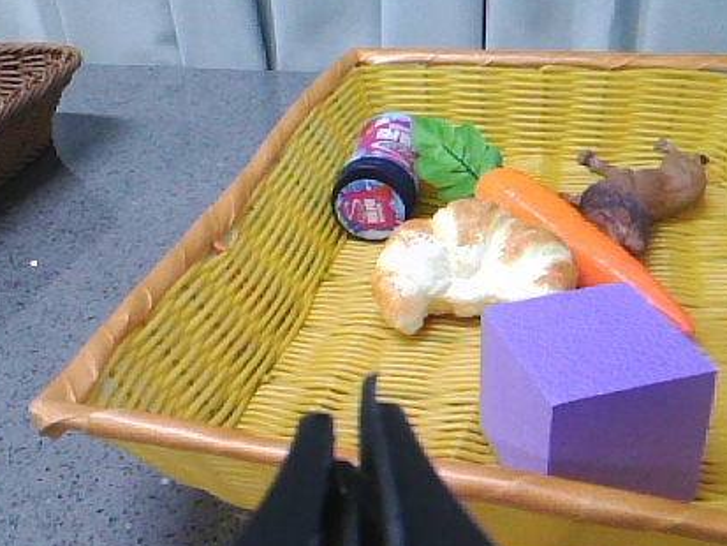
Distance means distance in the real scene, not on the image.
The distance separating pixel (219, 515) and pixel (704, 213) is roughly 32.6 cm.
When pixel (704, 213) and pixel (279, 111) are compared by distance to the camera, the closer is pixel (704, 213).
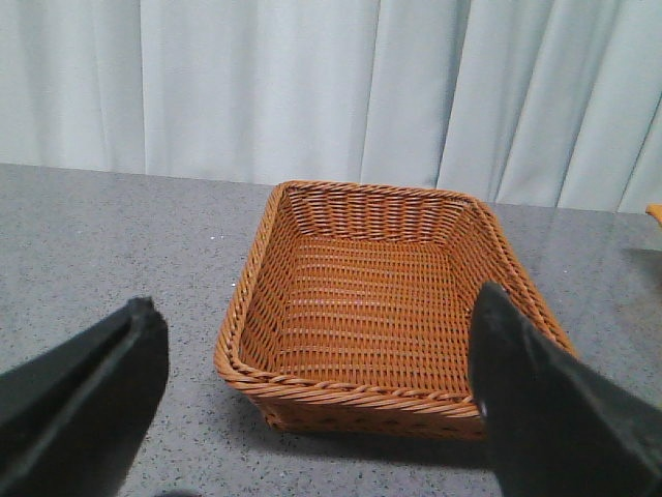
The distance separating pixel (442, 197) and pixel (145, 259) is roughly 34.0 cm.
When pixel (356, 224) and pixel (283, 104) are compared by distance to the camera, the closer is pixel (356, 224).
